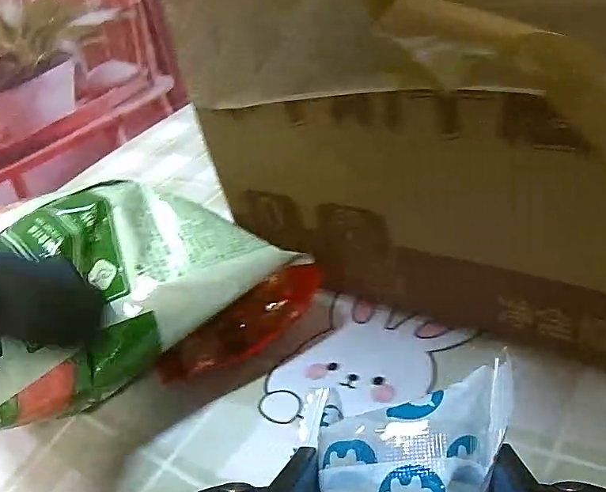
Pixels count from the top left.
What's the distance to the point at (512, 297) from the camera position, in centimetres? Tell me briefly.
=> The point at (512, 297) has a depth from the camera of 21.8 centimetres.
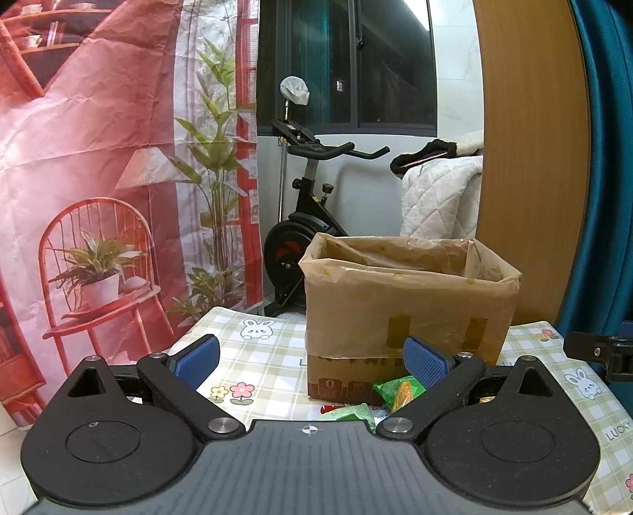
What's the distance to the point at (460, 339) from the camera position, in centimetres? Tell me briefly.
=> The point at (460, 339) has a depth from the camera of 33.6 centimetres.
